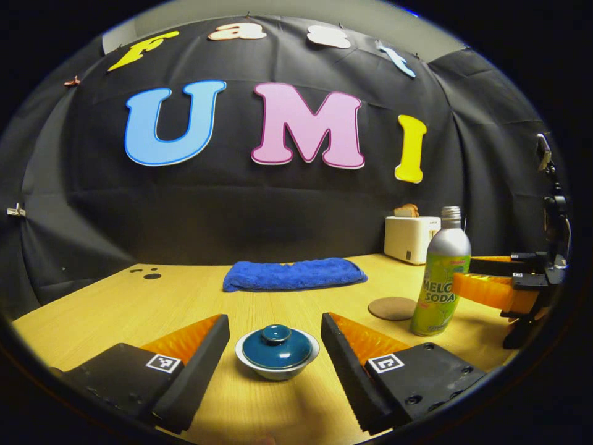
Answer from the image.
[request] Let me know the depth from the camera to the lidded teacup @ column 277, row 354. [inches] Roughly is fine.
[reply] Roughly 5 in
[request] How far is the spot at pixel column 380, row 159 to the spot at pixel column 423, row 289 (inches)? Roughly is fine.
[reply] Roughly 20 in
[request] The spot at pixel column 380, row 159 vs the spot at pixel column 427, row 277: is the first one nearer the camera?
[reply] No
